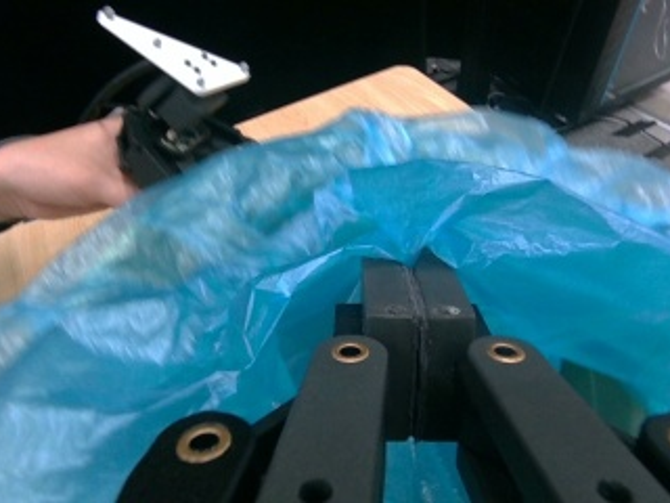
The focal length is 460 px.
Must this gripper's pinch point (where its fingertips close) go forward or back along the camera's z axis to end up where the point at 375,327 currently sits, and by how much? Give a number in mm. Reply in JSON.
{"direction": "back", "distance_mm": 33}

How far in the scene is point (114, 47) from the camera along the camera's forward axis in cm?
110.0

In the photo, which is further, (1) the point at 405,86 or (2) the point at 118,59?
(2) the point at 118,59

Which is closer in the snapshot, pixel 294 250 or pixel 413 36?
pixel 294 250

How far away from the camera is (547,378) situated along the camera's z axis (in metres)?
0.063

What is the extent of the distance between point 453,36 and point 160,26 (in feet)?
3.204

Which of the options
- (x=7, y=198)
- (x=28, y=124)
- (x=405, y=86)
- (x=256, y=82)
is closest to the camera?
(x=7, y=198)

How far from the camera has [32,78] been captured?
1058mm

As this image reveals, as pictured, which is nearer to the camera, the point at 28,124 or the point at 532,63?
the point at 28,124

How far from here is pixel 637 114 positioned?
157.9cm

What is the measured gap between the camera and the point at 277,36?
1.270 meters

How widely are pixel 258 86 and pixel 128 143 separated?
109.6 centimetres

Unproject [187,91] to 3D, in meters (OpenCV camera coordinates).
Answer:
(-0.092, -0.100, 0.290)

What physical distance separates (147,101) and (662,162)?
164.4cm

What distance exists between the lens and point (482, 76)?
5.131 feet

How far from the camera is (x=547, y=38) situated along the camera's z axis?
129.9 centimetres

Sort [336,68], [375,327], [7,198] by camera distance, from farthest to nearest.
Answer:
[336,68] > [7,198] > [375,327]

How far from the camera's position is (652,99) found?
162.3 cm

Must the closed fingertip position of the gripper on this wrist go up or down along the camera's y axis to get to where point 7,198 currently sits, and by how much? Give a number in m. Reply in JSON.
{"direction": "up", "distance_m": 0.045}

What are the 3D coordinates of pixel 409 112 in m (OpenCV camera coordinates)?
(0.098, -0.182, 0.590)

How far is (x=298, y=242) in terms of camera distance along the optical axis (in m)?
0.125

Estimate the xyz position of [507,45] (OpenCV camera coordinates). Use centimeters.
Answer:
(56.2, -67.0, 143.8)

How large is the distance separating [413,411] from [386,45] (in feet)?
5.104

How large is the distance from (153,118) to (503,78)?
149.0 centimetres

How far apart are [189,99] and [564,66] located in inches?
54.46

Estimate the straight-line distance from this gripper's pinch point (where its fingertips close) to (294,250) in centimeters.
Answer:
3.0

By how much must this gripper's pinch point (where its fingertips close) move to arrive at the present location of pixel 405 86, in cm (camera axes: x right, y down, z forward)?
(8.2, -23.4, 51.3)
